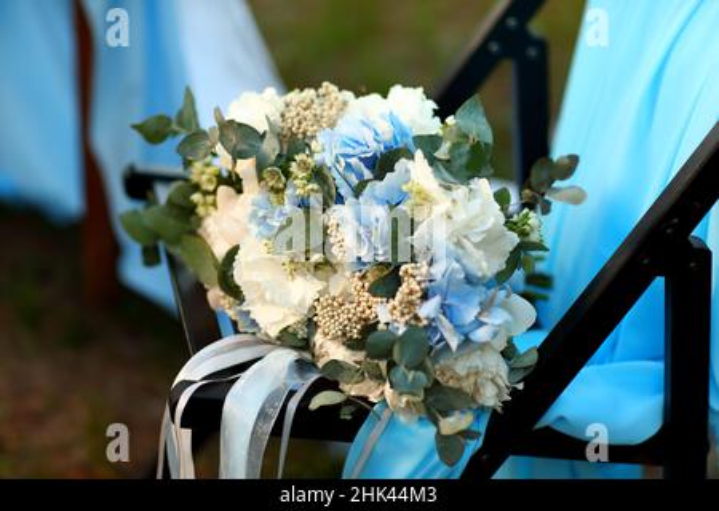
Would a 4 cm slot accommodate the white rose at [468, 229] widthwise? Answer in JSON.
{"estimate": false}
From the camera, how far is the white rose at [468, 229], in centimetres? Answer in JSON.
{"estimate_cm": 129.7}
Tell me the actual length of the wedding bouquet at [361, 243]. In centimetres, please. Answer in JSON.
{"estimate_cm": 33.4}
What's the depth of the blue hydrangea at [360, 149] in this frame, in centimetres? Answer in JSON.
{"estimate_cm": 134.1}
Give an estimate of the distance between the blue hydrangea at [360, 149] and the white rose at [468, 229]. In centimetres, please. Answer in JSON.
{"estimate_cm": 10.6}
